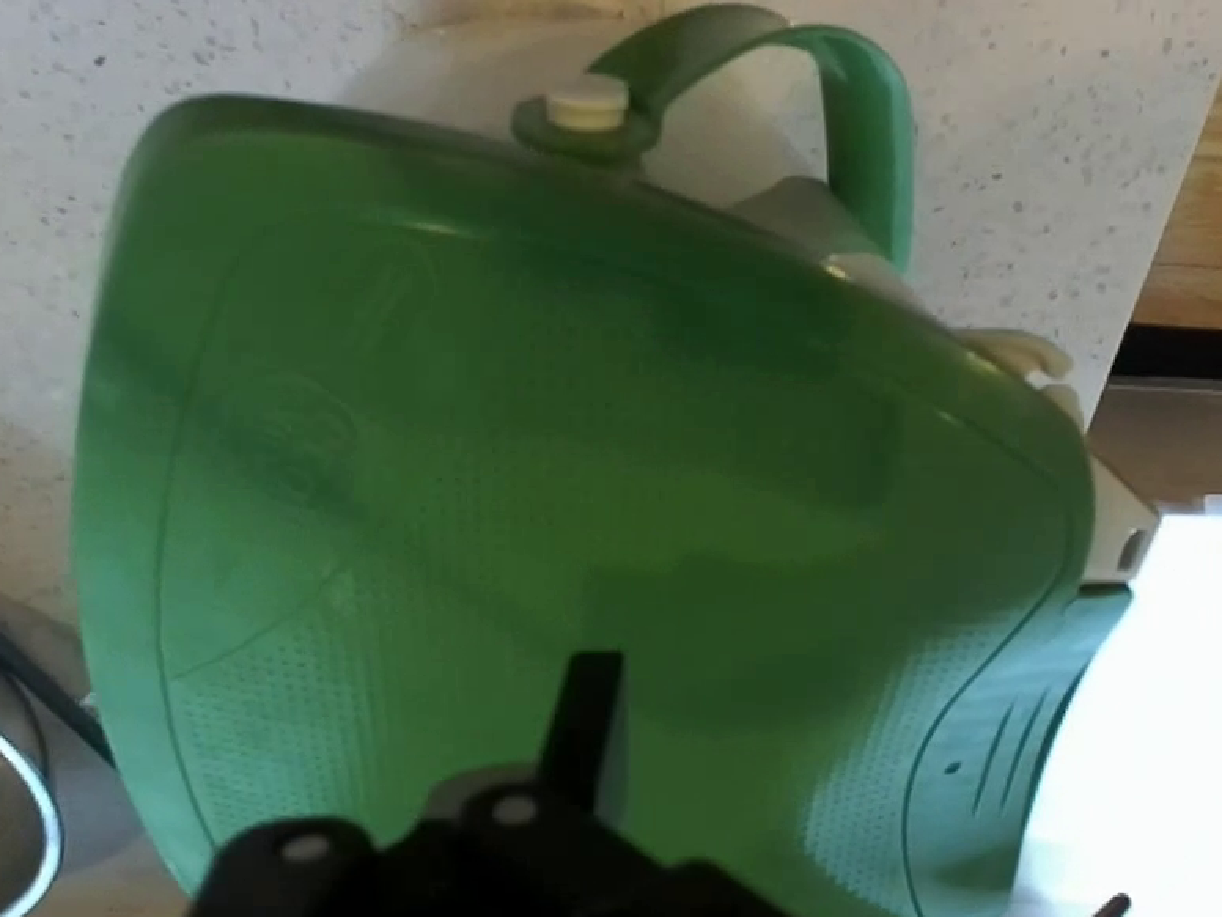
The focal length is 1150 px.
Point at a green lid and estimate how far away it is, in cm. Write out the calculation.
Location: (507, 427)
Opposite edges: (77, 476), (1077, 582)
Span in pixels = √((1077 − 77)² + (582 − 476)²) = 1006 px
True span ≈ 18.9 cm
Distance from the camera = focal length × true span ÷ span in pixels = 1150 × 18.9 ÷ 1006 = 21.6 cm
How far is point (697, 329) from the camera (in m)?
0.19
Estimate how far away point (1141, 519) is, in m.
0.23
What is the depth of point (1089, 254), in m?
0.45
